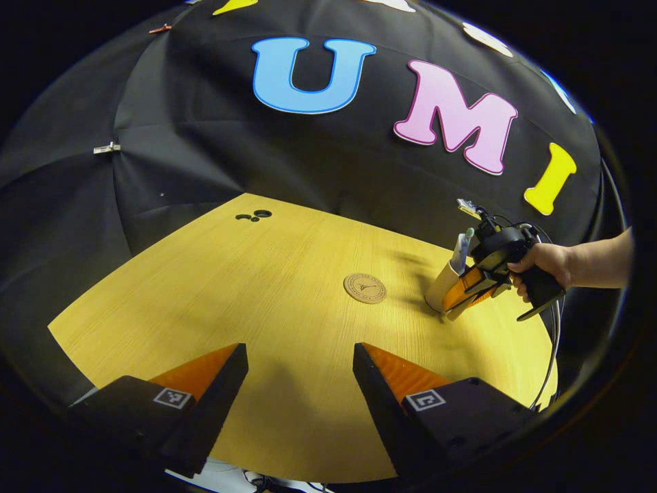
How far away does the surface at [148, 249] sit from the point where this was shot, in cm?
34.2 cm
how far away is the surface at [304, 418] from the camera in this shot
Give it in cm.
17.0 cm
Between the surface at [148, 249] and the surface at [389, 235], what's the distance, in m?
0.646 m
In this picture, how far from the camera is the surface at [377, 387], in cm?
9.1 cm
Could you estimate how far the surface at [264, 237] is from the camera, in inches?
19.3 in
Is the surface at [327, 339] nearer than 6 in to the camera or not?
No
